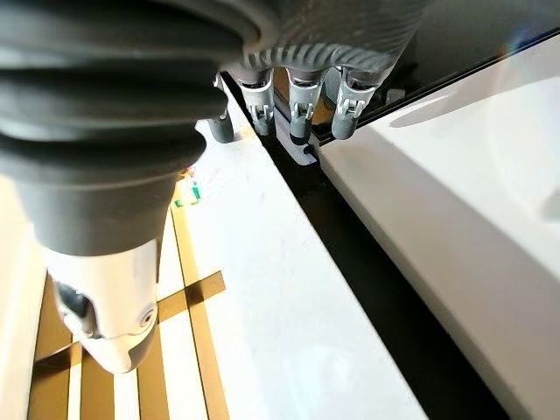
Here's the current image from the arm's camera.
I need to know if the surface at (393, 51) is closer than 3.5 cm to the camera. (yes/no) no
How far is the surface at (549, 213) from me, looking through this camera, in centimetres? around 19.3 cm
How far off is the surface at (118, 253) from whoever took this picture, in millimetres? around 66 mm
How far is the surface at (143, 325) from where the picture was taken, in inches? around 3.2 in
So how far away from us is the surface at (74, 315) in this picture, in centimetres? around 7.1 cm
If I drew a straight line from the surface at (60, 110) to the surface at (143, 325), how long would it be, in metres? around 0.061 m
